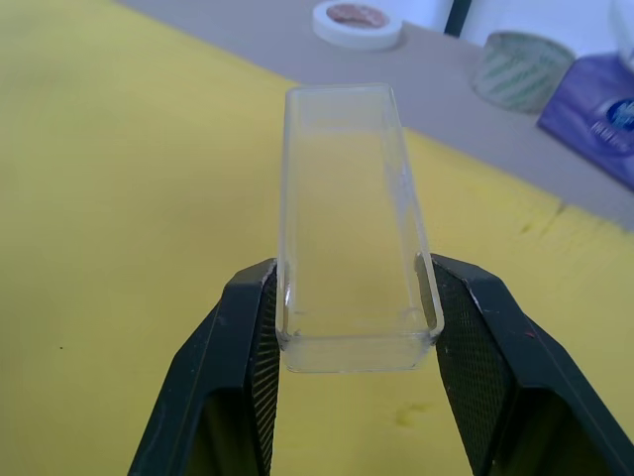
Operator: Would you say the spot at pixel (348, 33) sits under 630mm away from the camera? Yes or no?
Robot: yes
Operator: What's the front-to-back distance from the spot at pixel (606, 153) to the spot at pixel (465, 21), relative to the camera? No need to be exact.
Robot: 536mm
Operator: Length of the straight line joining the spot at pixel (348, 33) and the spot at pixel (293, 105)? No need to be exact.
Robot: 343mm
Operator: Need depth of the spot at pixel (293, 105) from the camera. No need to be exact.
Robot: 130mm
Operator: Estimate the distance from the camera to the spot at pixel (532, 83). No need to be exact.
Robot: 349mm
